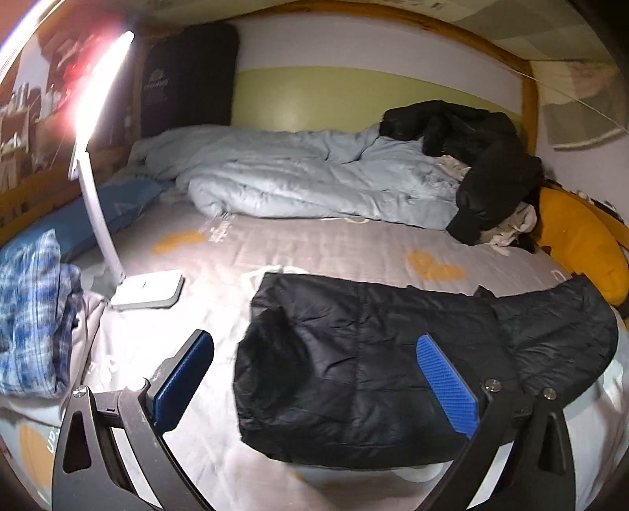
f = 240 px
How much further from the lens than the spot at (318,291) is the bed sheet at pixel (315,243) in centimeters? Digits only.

31.7

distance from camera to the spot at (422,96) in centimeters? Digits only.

78.9

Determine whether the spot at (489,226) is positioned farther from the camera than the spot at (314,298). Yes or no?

yes

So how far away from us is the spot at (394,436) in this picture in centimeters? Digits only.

13.4

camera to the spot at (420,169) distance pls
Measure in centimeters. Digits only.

71.5

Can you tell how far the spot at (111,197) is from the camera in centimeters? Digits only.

55.5

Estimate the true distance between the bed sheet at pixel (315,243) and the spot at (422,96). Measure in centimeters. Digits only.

86.2

